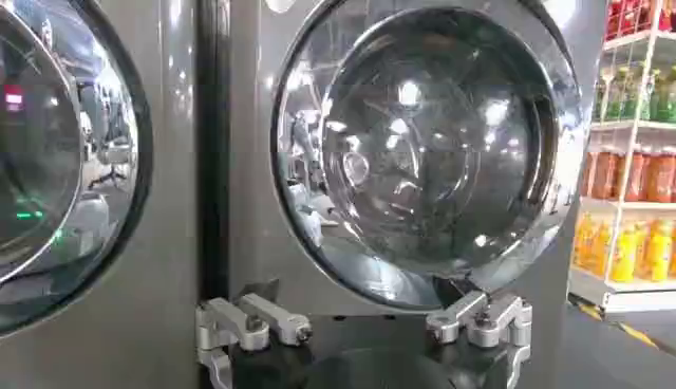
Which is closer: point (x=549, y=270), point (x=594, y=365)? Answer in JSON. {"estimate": "point (x=549, y=270)"}
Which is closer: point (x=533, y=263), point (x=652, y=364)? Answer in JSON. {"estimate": "point (x=533, y=263)"}
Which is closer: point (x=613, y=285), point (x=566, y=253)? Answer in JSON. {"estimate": "point (x=566, y=253)"}
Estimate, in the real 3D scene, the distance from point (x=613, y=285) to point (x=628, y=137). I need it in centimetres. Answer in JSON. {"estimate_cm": 56.0}
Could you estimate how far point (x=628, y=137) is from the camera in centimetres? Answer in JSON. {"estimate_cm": 128.4}
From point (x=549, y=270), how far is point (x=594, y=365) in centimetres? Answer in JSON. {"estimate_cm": 54.7}
